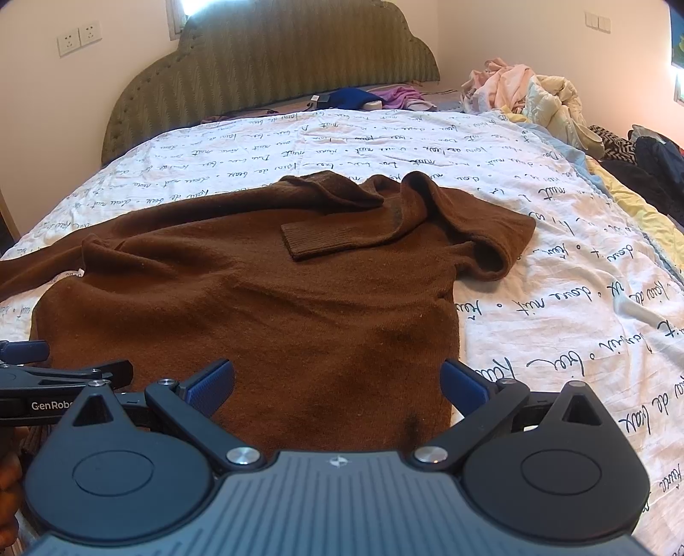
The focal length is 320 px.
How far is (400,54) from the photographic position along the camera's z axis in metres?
1.554

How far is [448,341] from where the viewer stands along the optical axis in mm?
207

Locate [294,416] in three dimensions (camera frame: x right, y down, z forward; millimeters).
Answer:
(-25, 75, 172)

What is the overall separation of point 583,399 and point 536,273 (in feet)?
0.730

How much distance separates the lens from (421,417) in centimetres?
16.9

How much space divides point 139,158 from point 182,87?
58.0 centimetres

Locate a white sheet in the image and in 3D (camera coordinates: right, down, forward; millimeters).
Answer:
(556,299), at (191, 11, 233)

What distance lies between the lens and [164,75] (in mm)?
853

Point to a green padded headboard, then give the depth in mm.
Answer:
[273, 72], 1138 mm

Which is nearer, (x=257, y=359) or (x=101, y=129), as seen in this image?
(x=257, y=359)

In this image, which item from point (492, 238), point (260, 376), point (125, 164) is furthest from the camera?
point (125, 164)

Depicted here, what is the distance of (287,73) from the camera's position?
118.4 centimetres

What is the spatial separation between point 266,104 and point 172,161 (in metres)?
0.849

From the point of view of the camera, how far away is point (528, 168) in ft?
1.425

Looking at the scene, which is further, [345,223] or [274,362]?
[345,223]

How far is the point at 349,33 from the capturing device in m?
1.256

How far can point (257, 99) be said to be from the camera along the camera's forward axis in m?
1.161

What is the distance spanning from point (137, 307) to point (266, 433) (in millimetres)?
159

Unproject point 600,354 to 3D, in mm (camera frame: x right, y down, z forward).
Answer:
(204, 53, 182)
